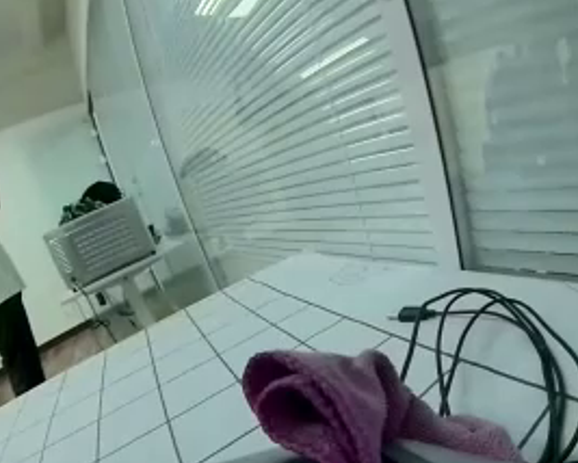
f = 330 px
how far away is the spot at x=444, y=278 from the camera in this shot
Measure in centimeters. 32.9 cm
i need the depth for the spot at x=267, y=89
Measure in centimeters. 58.9 cm
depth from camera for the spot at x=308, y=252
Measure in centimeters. 61.8 cm
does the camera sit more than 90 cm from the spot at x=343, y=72 no
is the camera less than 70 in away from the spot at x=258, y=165 yes
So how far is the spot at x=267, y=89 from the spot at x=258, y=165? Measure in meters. 0.173 m
